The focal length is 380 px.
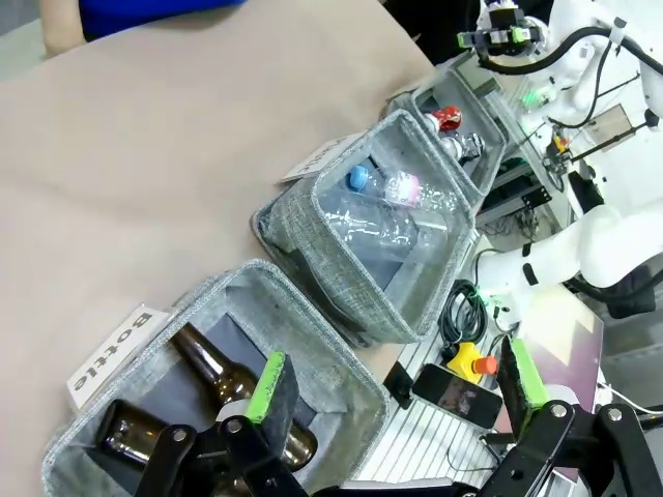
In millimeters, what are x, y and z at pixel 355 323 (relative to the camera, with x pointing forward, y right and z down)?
(416, 27, 78)

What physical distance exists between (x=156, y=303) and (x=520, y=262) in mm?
773

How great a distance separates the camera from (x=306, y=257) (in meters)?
0.393

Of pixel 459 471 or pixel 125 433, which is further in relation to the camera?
pixel 459 471

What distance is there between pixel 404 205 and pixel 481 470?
2.151 feet

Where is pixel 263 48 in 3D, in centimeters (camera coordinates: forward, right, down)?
(53.4, -10.9, -33.0)

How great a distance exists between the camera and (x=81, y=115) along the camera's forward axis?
0.337 m

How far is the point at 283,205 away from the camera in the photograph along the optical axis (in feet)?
1.307

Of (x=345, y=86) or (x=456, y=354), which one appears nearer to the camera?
(x=345, y=86)

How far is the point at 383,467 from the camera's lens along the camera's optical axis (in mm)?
599

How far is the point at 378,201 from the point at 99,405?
0.464 metres

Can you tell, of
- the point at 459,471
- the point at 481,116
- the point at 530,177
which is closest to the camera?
the point at 459,471

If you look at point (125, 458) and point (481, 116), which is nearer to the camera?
point (125, 458)

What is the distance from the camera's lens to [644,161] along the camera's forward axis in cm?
208.9

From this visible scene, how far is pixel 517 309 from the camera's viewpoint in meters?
0.874

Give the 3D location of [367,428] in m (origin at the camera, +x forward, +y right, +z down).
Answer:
(0.371, 0.038, 0.186)

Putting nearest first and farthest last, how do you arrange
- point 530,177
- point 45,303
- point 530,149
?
1. point 45,303
2. point 530,149
3. point 530,177

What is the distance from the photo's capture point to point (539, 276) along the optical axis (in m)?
0.779

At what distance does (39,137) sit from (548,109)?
1888 millimetres

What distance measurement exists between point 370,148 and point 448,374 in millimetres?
408

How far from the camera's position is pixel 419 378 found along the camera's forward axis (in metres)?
0.618

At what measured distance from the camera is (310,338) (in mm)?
383

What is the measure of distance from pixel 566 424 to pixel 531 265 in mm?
808
